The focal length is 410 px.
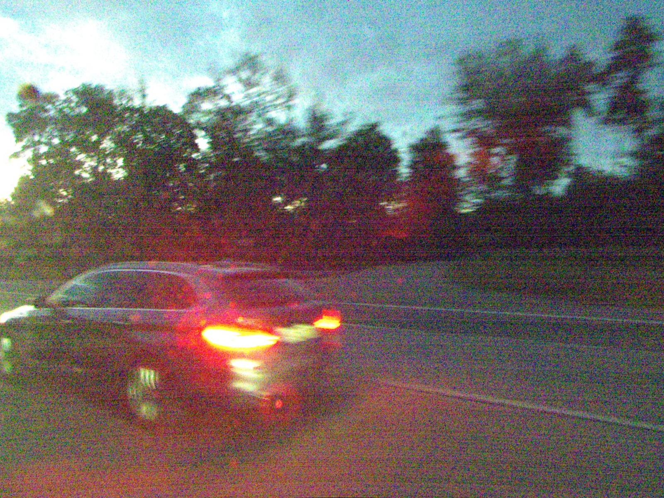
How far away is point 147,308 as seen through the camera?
162 inches

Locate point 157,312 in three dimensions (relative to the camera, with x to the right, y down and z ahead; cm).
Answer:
(-163, 58, 384)

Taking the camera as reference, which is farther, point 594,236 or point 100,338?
point 594,236

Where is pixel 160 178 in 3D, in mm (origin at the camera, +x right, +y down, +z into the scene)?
(-20258, -7980, 48815)

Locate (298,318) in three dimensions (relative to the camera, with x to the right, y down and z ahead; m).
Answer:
(-0.24, 0.49, 2.94)

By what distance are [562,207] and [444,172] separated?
685 inches

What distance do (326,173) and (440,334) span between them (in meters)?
33.2

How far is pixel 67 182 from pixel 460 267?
61100 millimetres

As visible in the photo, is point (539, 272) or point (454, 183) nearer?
point (539, 272)

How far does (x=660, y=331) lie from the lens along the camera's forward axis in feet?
28.3

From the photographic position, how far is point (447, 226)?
50.9 metres

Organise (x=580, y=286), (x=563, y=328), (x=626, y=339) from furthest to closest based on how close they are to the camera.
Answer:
(x=580, y=286)
(x=563, y=328)
(x=626, y=339)

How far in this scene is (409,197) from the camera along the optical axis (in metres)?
63.1

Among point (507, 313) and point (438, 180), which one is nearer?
point (507, 313)

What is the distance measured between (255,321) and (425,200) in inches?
2239

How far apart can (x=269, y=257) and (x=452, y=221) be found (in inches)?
1039

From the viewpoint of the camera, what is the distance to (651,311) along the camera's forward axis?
1239 centimetres

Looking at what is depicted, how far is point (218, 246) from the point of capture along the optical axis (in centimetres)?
4339

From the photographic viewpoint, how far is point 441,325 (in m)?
9.82

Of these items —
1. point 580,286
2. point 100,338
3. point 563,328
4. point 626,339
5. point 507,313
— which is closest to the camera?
point 100,338

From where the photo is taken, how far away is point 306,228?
39.4m

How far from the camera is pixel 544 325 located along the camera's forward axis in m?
9.58

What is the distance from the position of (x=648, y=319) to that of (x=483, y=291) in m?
7.67
